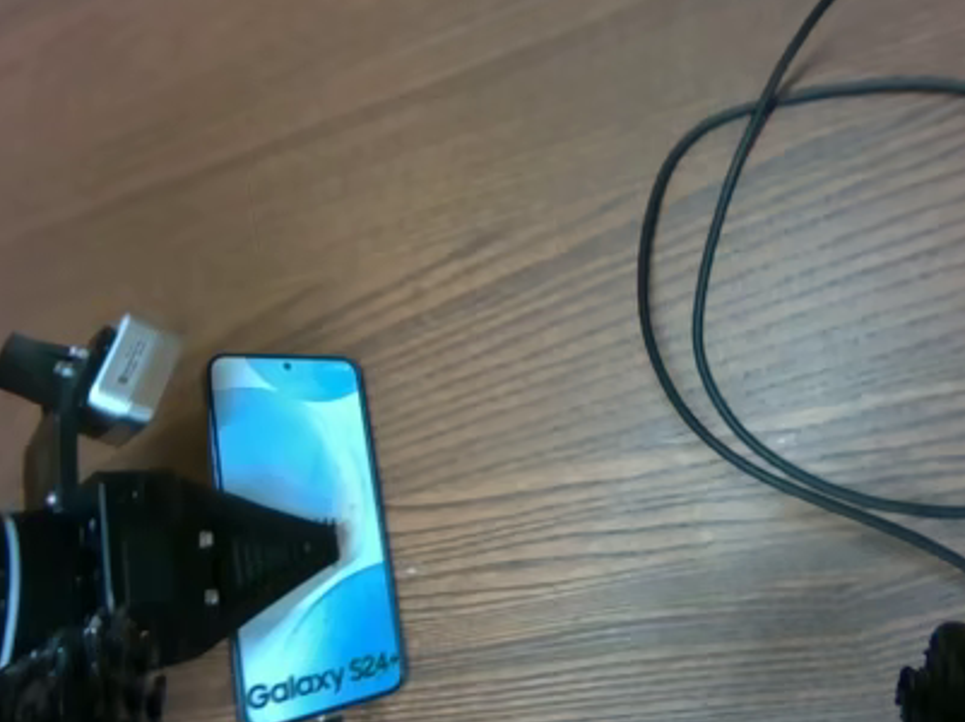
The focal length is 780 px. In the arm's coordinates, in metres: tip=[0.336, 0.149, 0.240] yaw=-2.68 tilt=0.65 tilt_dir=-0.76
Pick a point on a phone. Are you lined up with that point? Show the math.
Phone: at (294, 458)
Going straight down, the gripper lands at: (695, 558)
Error right in the picture ~ -0.186 m
Error up in the picture ~ 0.042 m
Picture right, in the arm's axes = (cos(yaw), sin(yaw)) = (cos(-2.68), sin(-2.68)) = (-0.895, -0.445)
Picture up, in the arm's axes = (-sin(yaw), cos(yaw)) = (0.445, -0.895)
Move = error right * picture right + error up * picture up = -0.186 * (-0.895, -0.445) + 0.042 * (0.445, -0.895) = (0.185, 0.045) m
New position = tip + move = (0.336, 0.149) + (0.185, 0.045) = (0.521, 0.194) m
Distance to move = sqrt(0.185**2 + 0.045**2) = 0.190 m
Lined up (within 0.02 m)? 0.190 >= 0.02, so no
